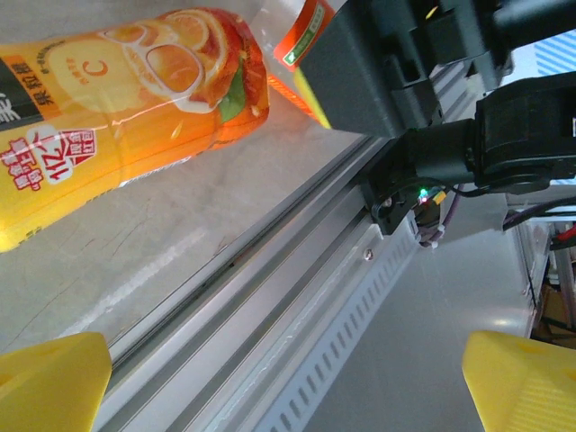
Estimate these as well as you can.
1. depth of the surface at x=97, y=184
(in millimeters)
approx. 118 millimeters
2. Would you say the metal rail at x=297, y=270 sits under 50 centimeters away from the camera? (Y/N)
Y
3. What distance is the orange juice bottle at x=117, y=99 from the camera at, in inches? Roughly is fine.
approx. 5 inches
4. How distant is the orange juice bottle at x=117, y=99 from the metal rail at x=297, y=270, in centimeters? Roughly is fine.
approx. 18 centimeters
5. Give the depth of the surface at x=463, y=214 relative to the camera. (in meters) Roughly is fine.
approx. 0.49 meters
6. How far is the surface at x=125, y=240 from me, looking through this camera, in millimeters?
approx. 174 millimeters
